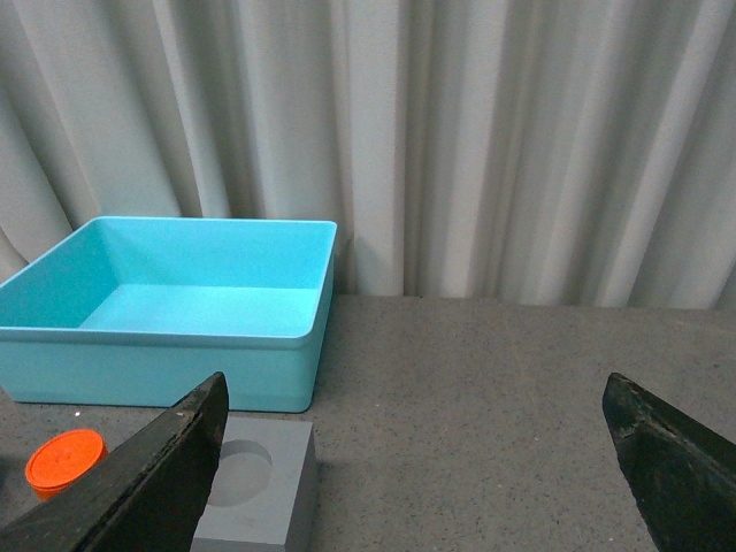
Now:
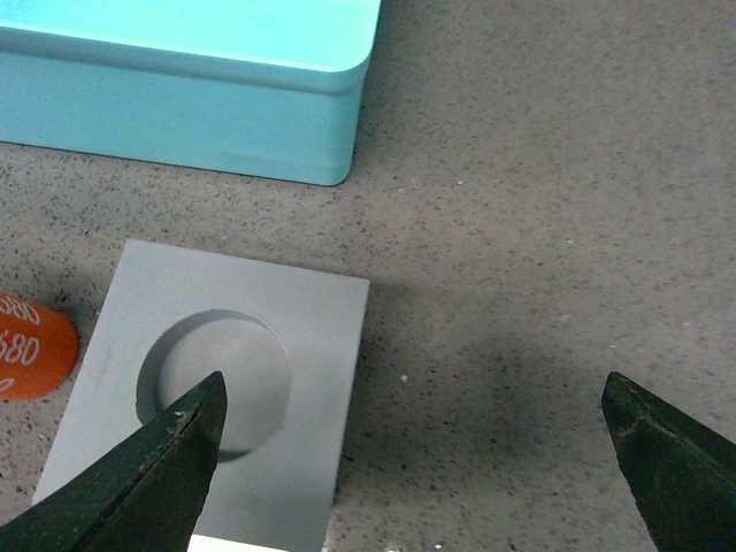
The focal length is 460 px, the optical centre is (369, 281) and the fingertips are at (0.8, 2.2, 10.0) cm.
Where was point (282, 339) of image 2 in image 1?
[268, 451]
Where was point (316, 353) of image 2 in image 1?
[286, 454]
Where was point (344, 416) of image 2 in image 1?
[298, 480]
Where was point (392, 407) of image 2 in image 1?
[339, 535]
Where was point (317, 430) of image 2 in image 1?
[285, 486]
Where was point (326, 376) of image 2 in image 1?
[290, 463]
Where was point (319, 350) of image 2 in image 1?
[287, 452]
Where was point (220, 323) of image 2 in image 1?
[235, 455]
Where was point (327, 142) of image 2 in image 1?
[294, 378]
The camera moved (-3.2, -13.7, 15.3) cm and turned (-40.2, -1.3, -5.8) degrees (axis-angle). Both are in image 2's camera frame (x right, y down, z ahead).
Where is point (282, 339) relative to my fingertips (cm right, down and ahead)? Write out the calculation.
Match in image 1: (268, 451)
Lens distortion: small
Corrected for the turn = (268, 451) rotated by (40.2, 1.3, 5.8) degrees = (279, 104)
Disparity in y = 104 - 339 = -235 px
Pixels from centre = 104 - 281 = -177 px
Depth = (focal length × move down - pixels from centre × move ahead) / disparity = (460 × (-13.7) - (-177) × 15.3) / (-235) = (-6302 - (-2708.1)) / (-235) = -3593.9 / (-235) = 15.3 cm
Right of the camera = (x - centre x) × depth / focal length = (282 - 369) × 15.3 / 460 = -2.9 cm
Down from the camera = (y - centre y) × depth / focal length = (339 - 281) × 15.3 / 460 = 1.9 cm
From the fingertips = (right, down, depth) - fingertips = (-2.9, 1.9, 15.3) - (0.8, 2.2, 10.0) = (-3.7, -0.3, 5.3) cm
Between the fingers? no
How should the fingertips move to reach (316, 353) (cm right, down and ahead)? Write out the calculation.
Match in image 1: (286, 454)
Lens distortion: small
Corrected for the turn = (286, 454) rotated by (40.2, 1.3, 5.8) degrees = (297, 109)
Disparity in y = 109 - 353 = -244 px
Pixels from centre = 109 - 281 = -172 px
Depth = (focal length × move down - pixels from centre × move ahead) / disparity = (460 × (-13.7) - (-172) × 15.3) / (-244) = (-6302 - (-2631.6)) / (-244) = -3670.4 / (-244) = 15.0 cm
Right of the camera = (x - centre x) × depth / focal length = (316 - 369) × 15.0 / 460 = -1.7 cm
Down from the camera = (y - centre y) × depth / focal length = (353 - 281) × 15.0 / 460 = 2.3 cm
From the fingertips = (right, down, depth) - fingertips = (-1.7, 2.3, 15.0) - (0.8, 2.2, 10.0) = (-2.5, 0.1, 5.0) cm
Between the fingers? no
